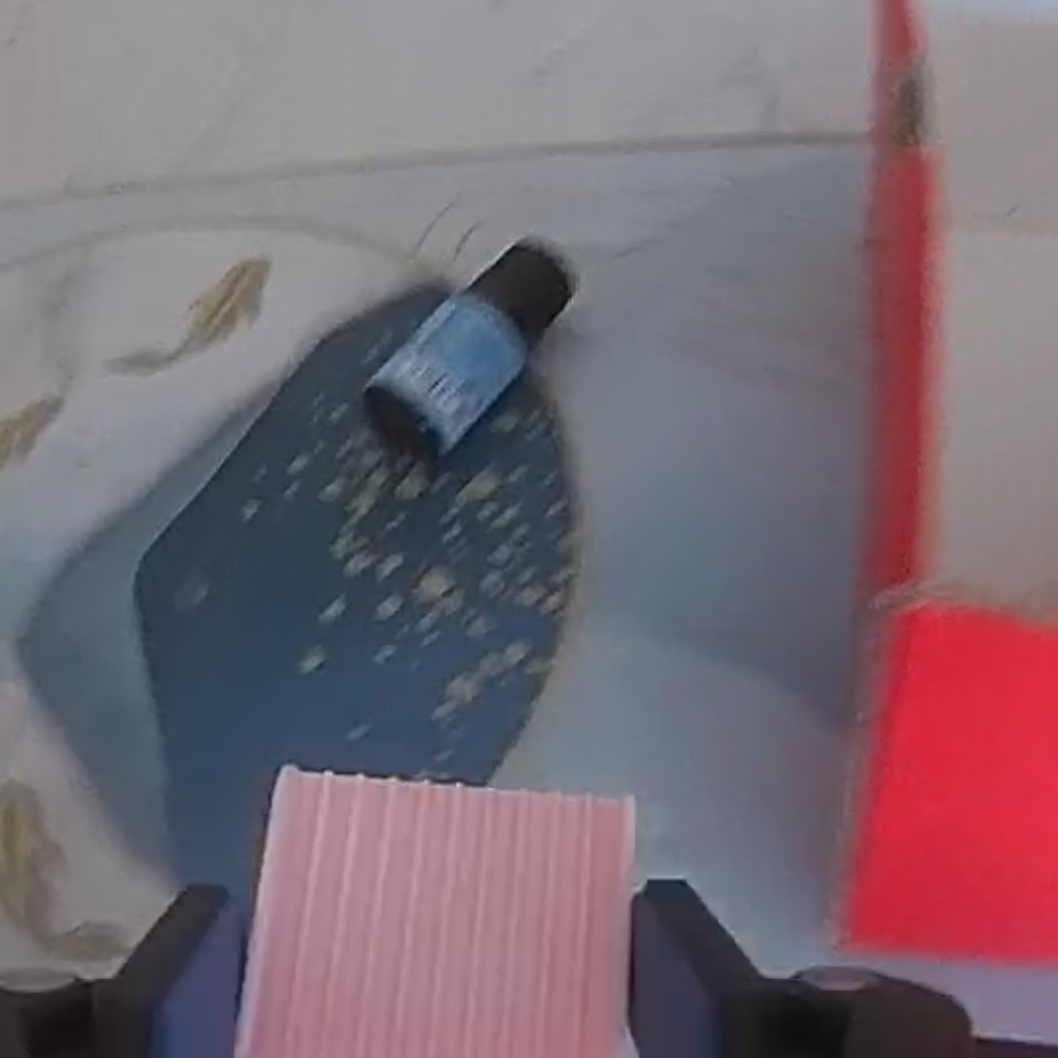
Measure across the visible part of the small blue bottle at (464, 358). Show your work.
Physical span ≈ 6.4 cm
Endpoints: (385, 443), (559, 257)
Apparent span = sqrt((559 - 385)^2 + (443 - 257)^2) = 255 px
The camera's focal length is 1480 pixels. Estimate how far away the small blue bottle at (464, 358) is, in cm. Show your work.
Depth = focal length * physical span / apparent span = 1480 * 6.4 / 255 = 37.1 cm
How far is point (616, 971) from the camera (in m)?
0.147
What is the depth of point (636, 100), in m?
0.428
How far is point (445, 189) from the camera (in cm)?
41.5
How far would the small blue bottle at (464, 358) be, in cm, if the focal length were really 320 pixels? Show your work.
Depth = focal length * physical span / apparent span = 320 * 6.4 / 255 = 8.0 cm
